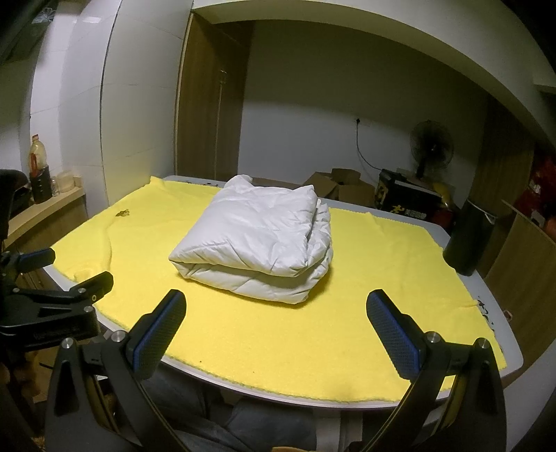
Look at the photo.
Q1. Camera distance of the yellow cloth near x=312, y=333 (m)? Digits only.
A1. 0.345

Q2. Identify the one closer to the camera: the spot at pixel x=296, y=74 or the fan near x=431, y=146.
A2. fan near x=431, y=146

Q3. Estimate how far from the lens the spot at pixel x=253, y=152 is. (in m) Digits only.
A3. 2.090

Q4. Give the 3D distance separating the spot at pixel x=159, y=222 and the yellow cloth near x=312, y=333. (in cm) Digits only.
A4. 53.5

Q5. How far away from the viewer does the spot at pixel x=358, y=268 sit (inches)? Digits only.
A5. 20.5

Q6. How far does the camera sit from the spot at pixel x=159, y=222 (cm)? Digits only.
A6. 59.4

